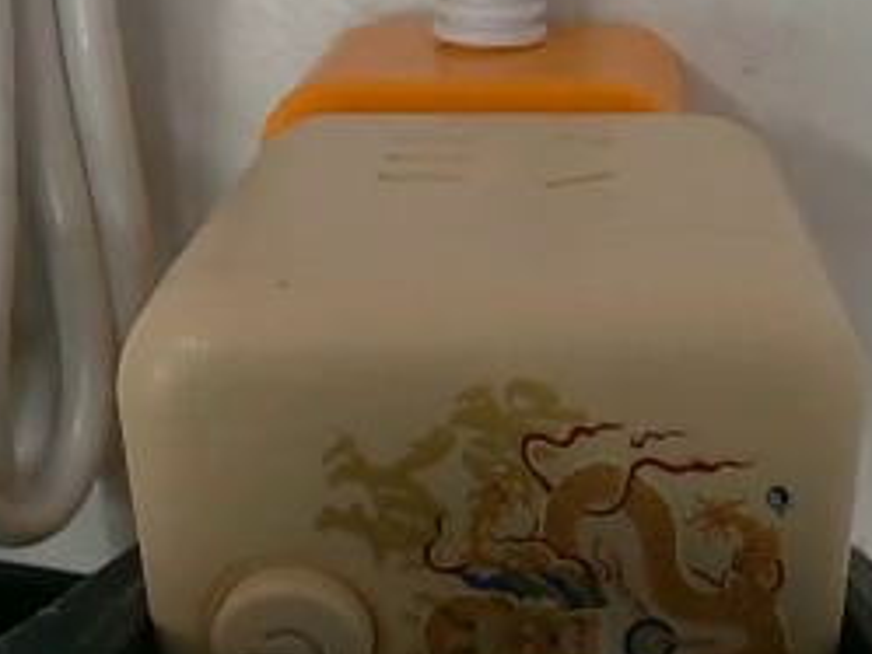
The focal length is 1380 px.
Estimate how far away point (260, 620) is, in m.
0.107
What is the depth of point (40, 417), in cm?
18.8
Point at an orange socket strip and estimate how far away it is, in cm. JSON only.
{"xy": [464, 78], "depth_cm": 15.6}
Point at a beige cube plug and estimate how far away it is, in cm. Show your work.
Position in the image: (485, 438)
Opposite edges: (138, 498), (852, 498)
Apparent size = 852 - 138 = 714 px
True size ≈ 5.5 cm
Depth = focal length · true size / apparent size = 1380 · 5.5 / 714 = 10.6 cm
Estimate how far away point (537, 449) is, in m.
0.104
